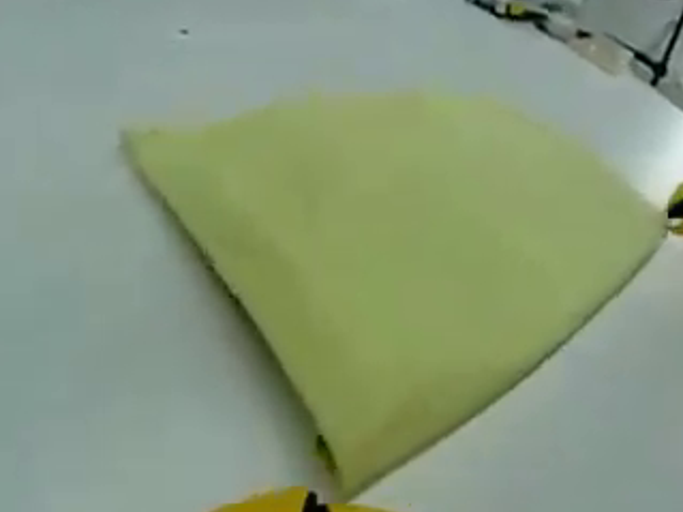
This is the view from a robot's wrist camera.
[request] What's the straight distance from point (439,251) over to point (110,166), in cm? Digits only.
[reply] 17.8
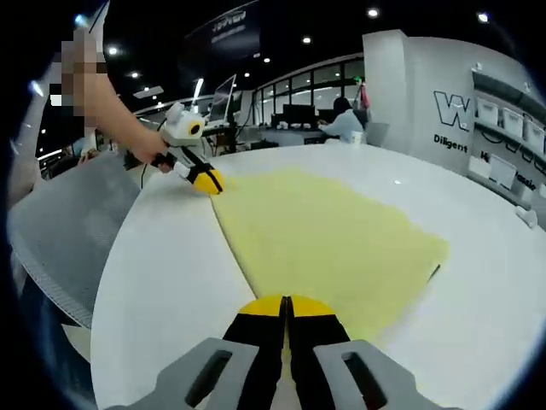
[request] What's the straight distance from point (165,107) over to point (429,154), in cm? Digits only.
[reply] 747.4
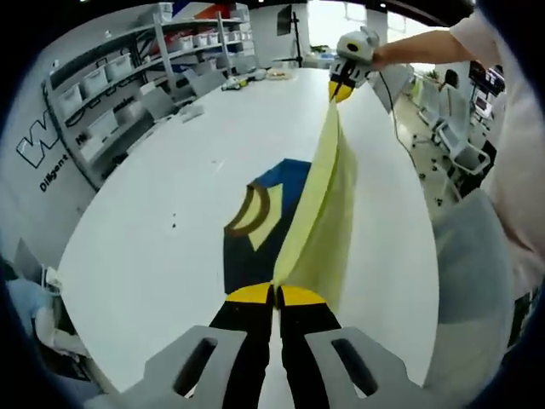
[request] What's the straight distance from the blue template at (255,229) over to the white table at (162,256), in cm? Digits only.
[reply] 21.5
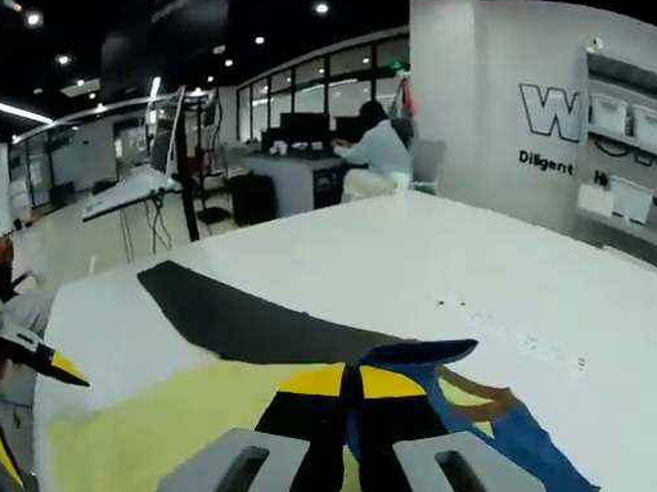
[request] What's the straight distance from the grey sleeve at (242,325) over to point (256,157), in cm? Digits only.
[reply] 261.3
